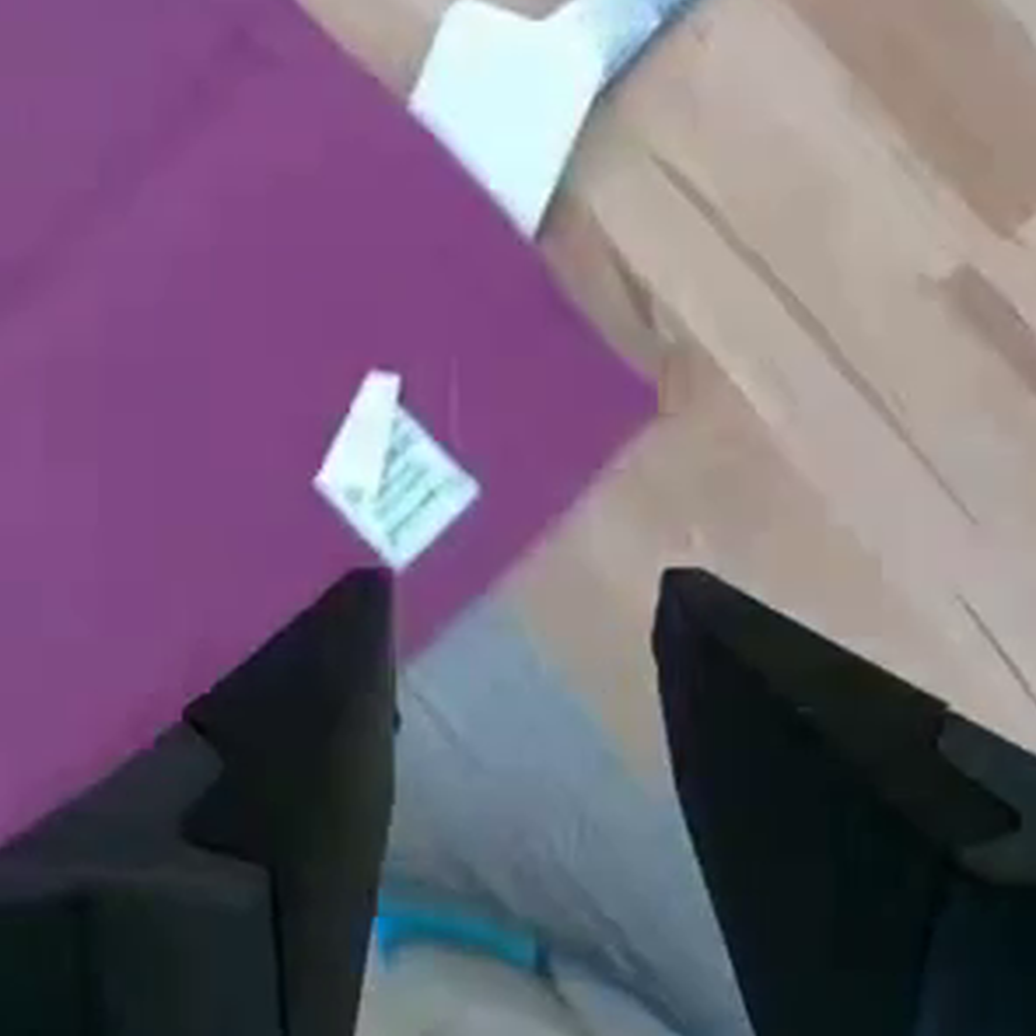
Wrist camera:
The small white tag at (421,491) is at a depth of 24 cm.
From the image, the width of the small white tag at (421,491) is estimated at 3 cm.
